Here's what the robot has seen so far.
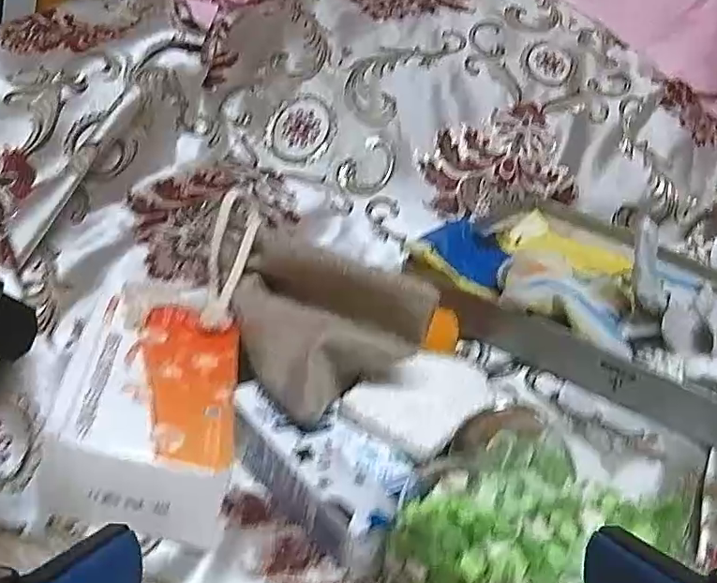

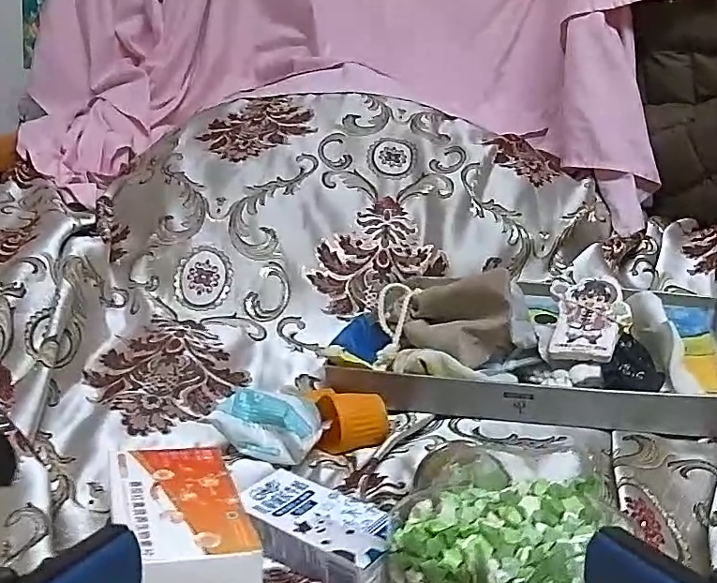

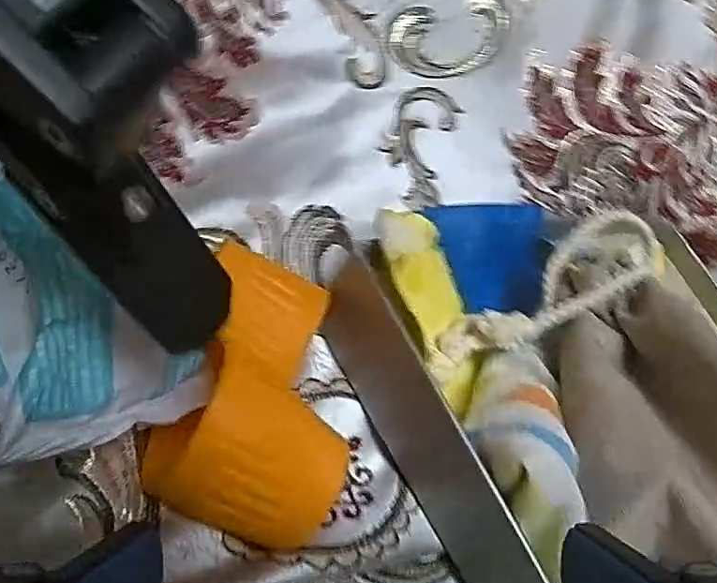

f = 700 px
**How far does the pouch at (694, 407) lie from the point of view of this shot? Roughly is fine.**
0.21 m.

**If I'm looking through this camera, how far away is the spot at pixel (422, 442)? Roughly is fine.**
0.21 m.

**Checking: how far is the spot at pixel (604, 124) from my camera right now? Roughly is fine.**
0.39 m.

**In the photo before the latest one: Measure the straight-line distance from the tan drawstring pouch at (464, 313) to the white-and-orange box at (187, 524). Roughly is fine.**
0.32 m.

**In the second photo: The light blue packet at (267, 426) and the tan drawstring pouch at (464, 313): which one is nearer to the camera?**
The light blue packet.

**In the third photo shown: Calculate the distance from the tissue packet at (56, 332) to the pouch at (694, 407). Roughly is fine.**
0.19 m.

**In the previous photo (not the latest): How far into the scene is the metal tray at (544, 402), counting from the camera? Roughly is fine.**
0.52 m.

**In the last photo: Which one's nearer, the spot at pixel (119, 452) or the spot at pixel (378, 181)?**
The spot at pixel (119, 452).

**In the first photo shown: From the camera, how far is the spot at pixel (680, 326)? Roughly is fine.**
0.43 m.

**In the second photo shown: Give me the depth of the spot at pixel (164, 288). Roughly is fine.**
0.74 m.

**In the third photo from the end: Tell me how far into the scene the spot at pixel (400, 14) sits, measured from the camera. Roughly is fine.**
0.75 m.

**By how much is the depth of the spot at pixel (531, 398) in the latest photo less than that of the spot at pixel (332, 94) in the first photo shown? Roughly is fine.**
0.47 m.

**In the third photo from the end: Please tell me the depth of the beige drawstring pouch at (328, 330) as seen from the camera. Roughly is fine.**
0.34 m.

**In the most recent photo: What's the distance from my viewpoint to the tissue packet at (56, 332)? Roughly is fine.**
0.15 m.

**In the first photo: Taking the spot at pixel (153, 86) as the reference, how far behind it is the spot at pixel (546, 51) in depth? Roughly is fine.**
0.20 m.

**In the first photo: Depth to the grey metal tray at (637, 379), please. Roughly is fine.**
0.40 m.

